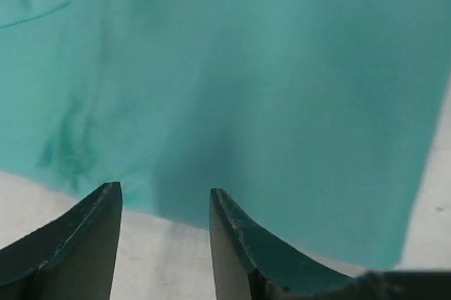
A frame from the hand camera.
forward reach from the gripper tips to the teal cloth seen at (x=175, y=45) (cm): 9.0
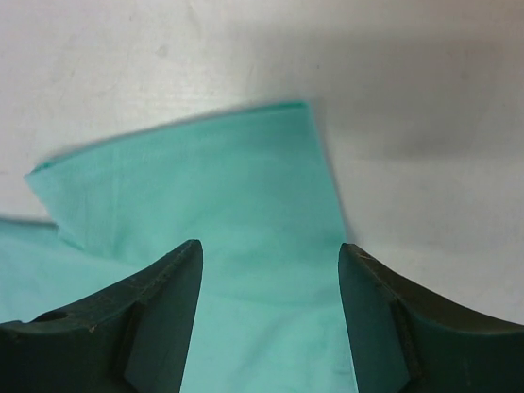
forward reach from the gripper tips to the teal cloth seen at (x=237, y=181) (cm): 5.2
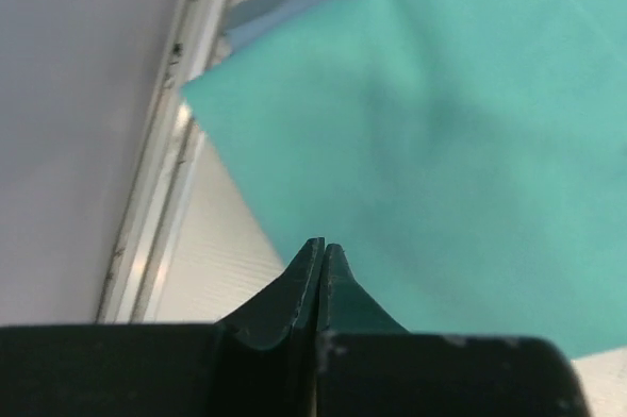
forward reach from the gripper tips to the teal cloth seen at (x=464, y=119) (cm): 6.5
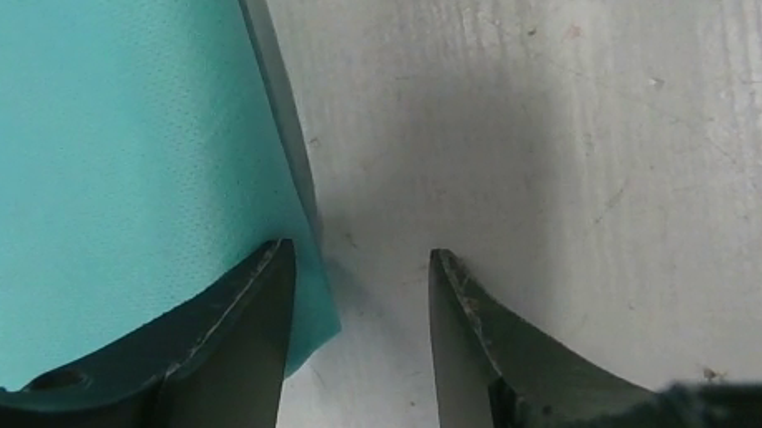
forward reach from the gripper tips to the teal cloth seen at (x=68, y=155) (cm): 2.6
